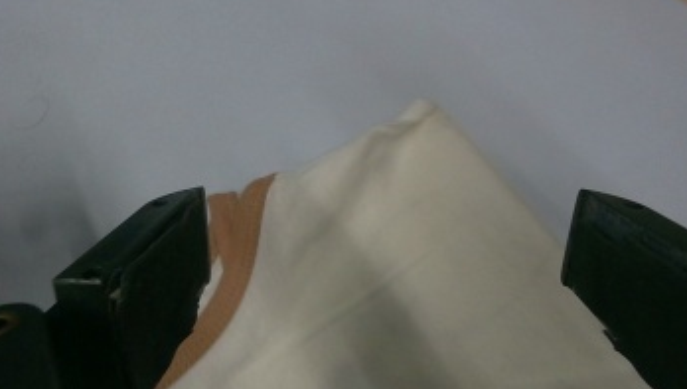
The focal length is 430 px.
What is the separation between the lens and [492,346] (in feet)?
0.490

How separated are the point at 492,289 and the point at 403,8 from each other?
0.154 m

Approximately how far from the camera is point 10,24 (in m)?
0.254

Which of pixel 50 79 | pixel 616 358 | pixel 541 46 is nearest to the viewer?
pixel 616 358

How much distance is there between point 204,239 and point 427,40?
17.1 centimetres

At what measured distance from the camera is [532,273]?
0.523 feet

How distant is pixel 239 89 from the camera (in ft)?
0.701

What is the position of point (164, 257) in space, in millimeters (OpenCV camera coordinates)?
(-31, 11, 74)

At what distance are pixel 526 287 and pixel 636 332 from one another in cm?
8.6

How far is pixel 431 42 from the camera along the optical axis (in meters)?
0.217

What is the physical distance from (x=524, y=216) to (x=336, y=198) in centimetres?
7.5

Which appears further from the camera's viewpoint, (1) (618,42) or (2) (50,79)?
(2) (50,79)

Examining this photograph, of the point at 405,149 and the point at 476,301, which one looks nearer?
the point at 476,301

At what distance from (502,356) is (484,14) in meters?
0.168

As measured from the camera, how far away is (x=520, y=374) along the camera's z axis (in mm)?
145

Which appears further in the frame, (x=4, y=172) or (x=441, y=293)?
(x=4, y=172)

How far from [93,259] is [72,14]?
0.836 feet

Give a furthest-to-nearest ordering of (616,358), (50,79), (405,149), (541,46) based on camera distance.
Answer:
(50,79)
(541,46)
(405,149)
(616,358)

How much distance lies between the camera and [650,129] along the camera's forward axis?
0.182 metres

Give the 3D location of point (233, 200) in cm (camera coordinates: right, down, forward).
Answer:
(-4.7, 0.2, 18.3)

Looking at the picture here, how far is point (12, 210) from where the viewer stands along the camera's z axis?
194 mm

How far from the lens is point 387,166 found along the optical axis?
0.186 metres

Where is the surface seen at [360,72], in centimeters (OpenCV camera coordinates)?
(0.8, -6.1, 21.2)
